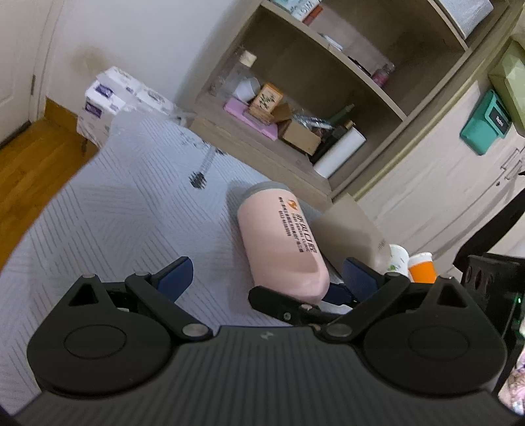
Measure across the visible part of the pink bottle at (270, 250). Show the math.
Physical span ~ 5.8 cm
Endpoints: (248, 260), (311, 233)
Span in the image = sqrt((311 - 248)**2 + (260 - 233)**2) = 69 px
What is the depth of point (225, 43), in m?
0.460
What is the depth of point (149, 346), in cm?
5.0
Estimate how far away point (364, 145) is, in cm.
66.4
